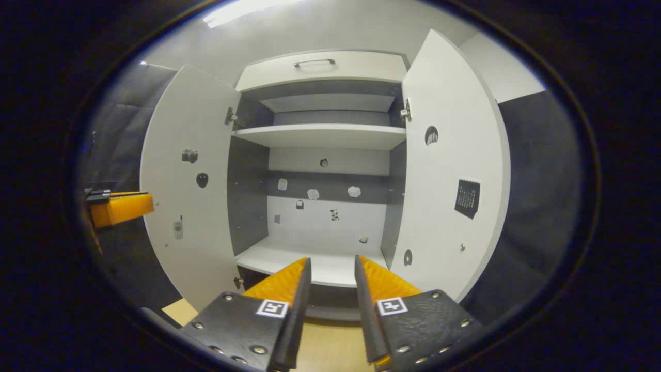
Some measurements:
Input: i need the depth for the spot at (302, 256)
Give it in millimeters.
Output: I'd say 492 millimeters.
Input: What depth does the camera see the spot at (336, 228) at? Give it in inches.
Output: The camera is 22.9 inches from the spot at (336, 228).
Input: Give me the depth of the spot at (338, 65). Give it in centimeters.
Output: About 32.3 centimeters from the camera.
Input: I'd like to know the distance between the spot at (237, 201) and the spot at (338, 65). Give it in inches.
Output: Approximately 20.6 inches.
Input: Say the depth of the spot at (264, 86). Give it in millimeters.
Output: 351 millimeters or so.
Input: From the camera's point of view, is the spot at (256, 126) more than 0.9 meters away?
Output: No
